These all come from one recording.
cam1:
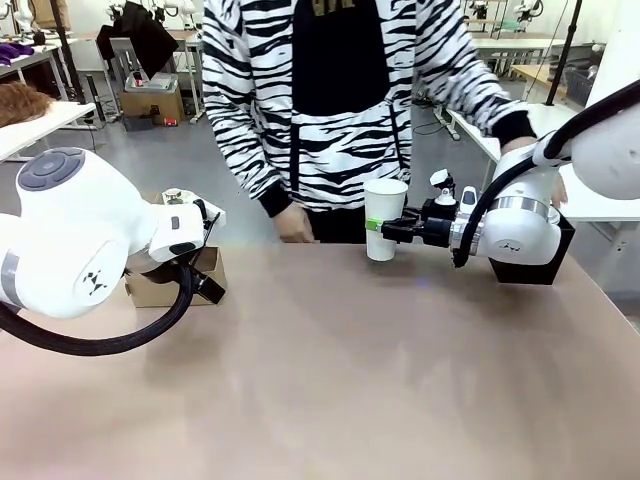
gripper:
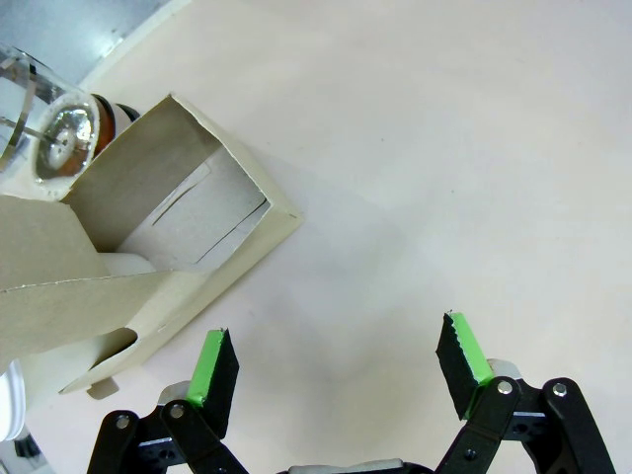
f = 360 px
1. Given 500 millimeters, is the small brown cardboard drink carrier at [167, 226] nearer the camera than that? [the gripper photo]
yes
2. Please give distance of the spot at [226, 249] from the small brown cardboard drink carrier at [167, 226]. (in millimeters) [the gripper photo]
53 millimeters
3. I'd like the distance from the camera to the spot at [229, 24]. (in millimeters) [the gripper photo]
262 millimeters
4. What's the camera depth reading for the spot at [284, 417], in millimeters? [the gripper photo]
238 millimeters
